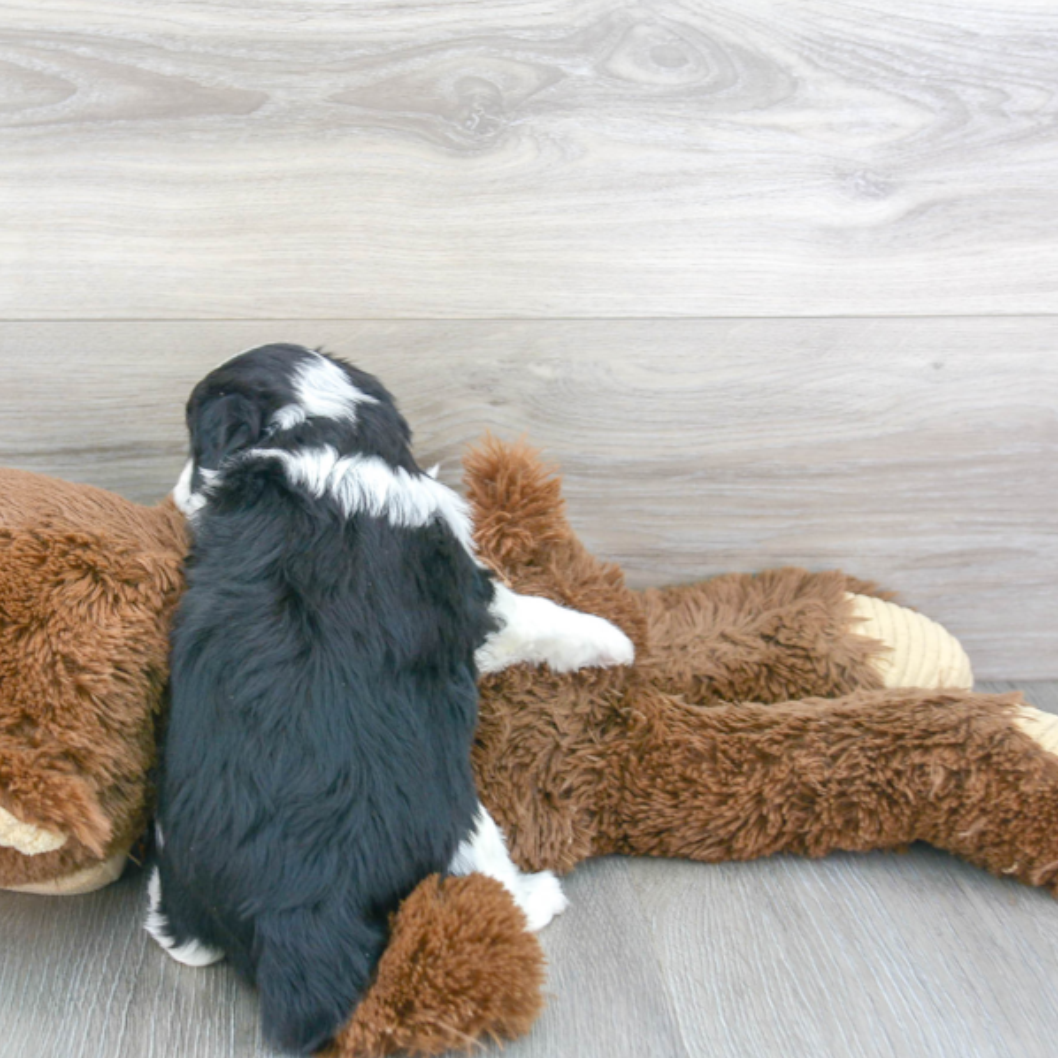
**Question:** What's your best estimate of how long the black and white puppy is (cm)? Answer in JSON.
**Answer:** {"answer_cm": 28.6}

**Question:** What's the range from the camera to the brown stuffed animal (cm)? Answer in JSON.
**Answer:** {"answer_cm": 71.5}

